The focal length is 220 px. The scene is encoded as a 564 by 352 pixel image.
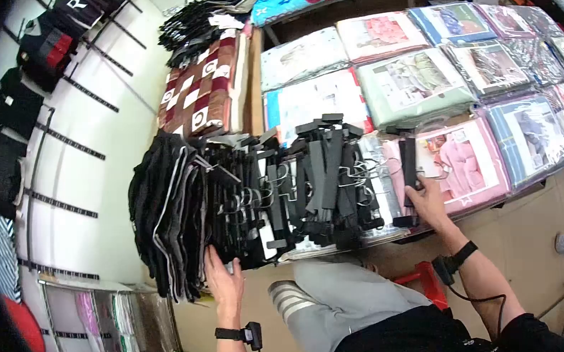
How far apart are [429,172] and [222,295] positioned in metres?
0.63

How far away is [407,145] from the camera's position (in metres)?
0.54

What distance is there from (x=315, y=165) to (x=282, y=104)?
0.37 m

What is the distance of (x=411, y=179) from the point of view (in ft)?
1.65

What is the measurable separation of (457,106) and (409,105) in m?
0.17

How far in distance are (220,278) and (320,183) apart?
1.073 feet

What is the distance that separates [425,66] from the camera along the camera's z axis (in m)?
0.56

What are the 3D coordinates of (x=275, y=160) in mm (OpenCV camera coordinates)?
(-21, -50, 683)

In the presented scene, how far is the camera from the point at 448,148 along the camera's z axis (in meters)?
0.49

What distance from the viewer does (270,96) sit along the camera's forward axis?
819 millimetres

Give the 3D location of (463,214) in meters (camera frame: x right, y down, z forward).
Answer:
(0.496, 0.120, 0.445)

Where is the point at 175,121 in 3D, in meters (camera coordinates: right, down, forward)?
(-0.467, -0.227, 0.850)

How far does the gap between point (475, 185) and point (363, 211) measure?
13.49 inches

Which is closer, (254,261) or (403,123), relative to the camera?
(403,123)

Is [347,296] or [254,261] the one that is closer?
[347,296]

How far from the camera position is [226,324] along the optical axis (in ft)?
1.27

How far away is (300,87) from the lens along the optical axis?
0.78 metres

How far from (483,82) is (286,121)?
724 mm

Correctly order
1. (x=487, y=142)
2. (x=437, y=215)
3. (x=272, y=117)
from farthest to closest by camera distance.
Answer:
(x=272, y=117) → (x=487, y=142) → (x=437, y=215)

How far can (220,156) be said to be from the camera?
0.62m

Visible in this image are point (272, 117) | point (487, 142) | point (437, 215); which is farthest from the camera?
point (272, 117)

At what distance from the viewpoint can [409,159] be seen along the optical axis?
0.52 meters

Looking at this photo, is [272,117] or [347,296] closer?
[347,296]
